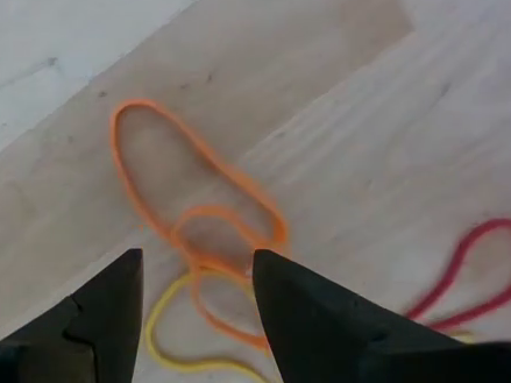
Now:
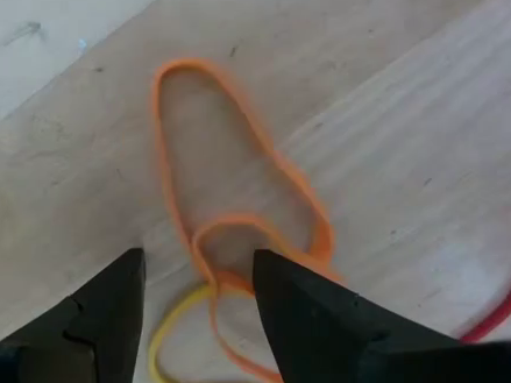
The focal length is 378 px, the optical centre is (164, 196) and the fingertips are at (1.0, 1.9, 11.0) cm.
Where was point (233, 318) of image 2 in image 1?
[217, 298]
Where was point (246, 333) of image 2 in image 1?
[230, 310]
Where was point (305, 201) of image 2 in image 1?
[261, 205]
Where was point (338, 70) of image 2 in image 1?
[293, 91]
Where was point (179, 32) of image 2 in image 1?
[166, 63]
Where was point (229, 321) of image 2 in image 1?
[214, 301]
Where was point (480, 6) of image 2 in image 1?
[404, 40]
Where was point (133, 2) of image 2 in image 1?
[129, 42]
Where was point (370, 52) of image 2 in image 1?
[317, 77]
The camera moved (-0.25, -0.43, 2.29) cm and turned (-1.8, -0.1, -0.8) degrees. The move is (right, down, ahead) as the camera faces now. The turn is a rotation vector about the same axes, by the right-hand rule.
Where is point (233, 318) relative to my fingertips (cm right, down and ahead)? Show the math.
In image 1: (217, 298)
Lens distortion: small
Without the rotation = (217, 298) rotated by (1.8, 0.1, 0.8) degrees = (216, 286)
Shift in y = 286 - 318 = -32 px
Pixels from centre = 286 - 196 = 90 px
Depth = (focal length * move down - pixels from centre * move ahead) / shift = (378 * (-0.43) - 90 * 2.29) / (-32) = (-162.54 - 206.1) / (-32) = -368.64 / (-32) = 11.5 cm
Right of the camera = (x - centre x) * depth / focal length = (233 - 164) * 11.5 / 378 = 2.1 cm
Down from the camera = (y - centre y) * depth / focal length = (318 - 196) * 11.5 / 378 = 3.7 cm
Offset = (right, down, depth) - fingertips = (2.1, 3.7, 11.5) - (1.0, 1.9, 11.0) = (1.1, 1.8, 0.5) cm
Between the fingers? no
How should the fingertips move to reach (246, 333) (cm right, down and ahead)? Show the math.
In image 1: (230, 310)
Lens distortion: small
Without the rotation = (230, 310) rotated by (1.8, 0.1, 0.8) degrees = (229, 298)
Shift in y = 298 - 333 = -35 px
Pixels from centre = 298 - 196 = 102 px
Depth = (focal length * move down - pixels from centre * move ahead) / shift = (378 * (-0.43) - 102 * 2.29) / (-35) = (-162.54 - 233.58) / (-35) = -396.12 / (-35) = 11.3 cm
Right of the camera = (x - centre x) * depth / focal length = (246 - 164) * 11.3 / 378 = 2.5 cm
Down from the camera = (y - centre y) * depth / focal length = (333 - 196) * 11.3 / 378 = 4.1 cm
Offset = (right, down, depth) - fingertips = (2.5, 4.1, 11.3) - (1.0, 1.9, 11.0) = (1.5, 2.2, 0.3) cm
Between the fingers? no
